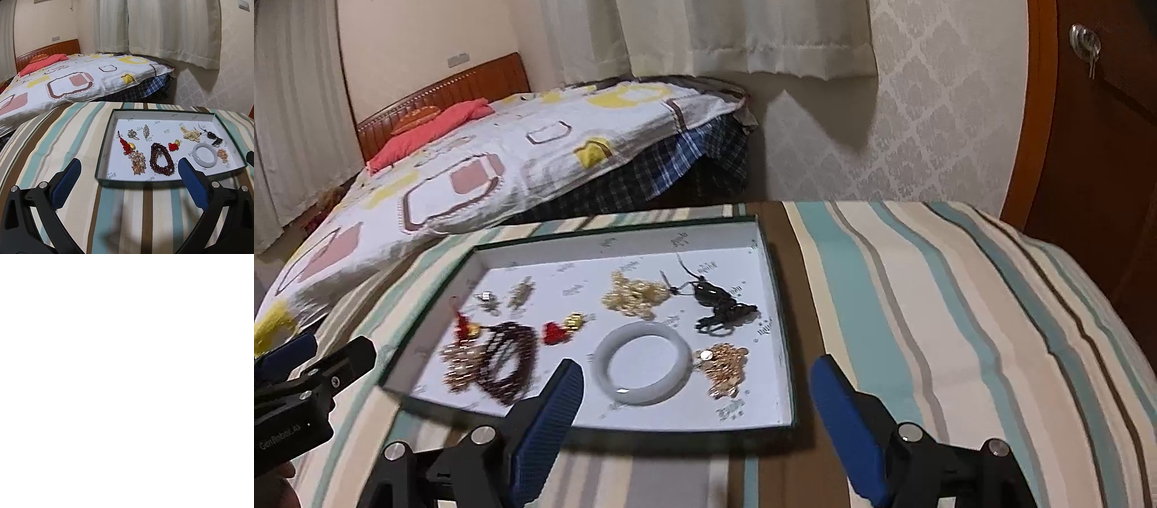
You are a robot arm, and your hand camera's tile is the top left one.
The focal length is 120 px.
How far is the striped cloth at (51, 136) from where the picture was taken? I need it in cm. It's roughly 30.1 centimetres from the lens.
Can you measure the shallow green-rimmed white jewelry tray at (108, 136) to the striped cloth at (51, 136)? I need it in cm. About 17.7 centimetres, straight-line.
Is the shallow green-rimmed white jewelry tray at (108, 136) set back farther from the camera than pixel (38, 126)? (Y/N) N.
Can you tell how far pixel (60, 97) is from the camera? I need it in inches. The depth is 19.2 inches.
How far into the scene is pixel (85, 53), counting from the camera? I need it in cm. Its depth is about 199.4 centimetres.
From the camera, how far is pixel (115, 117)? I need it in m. 0.354 metres, roughly.
